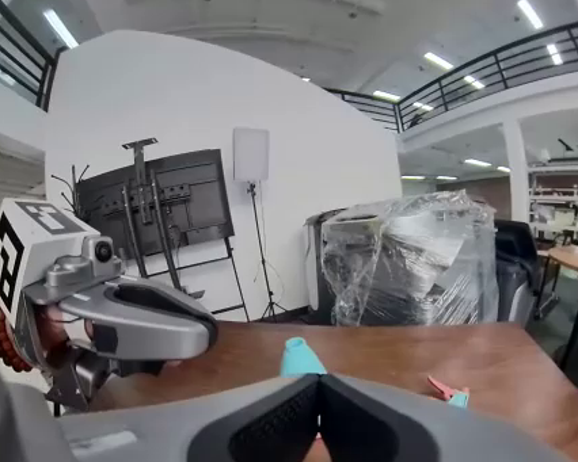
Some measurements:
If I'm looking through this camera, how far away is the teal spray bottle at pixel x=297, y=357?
21.5 cm.
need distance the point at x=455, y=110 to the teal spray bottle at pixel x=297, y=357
445.5 cm.
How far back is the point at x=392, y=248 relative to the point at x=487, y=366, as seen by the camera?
34.6 cm.
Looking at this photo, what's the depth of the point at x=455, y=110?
274.6 cm.
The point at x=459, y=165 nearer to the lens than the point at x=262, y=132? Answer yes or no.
No.
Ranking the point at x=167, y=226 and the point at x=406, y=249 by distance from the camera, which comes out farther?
The point at x=167, y=226.
